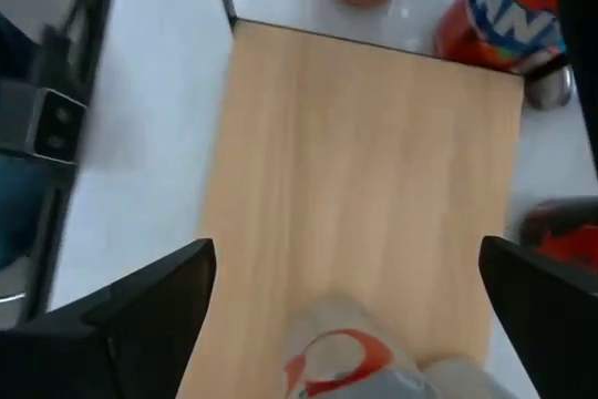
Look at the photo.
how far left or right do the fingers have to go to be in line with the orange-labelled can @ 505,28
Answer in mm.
Best guess: 97 millimeters to the right.
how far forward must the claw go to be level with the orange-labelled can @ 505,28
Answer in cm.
That'd be 12.8 centimeters.
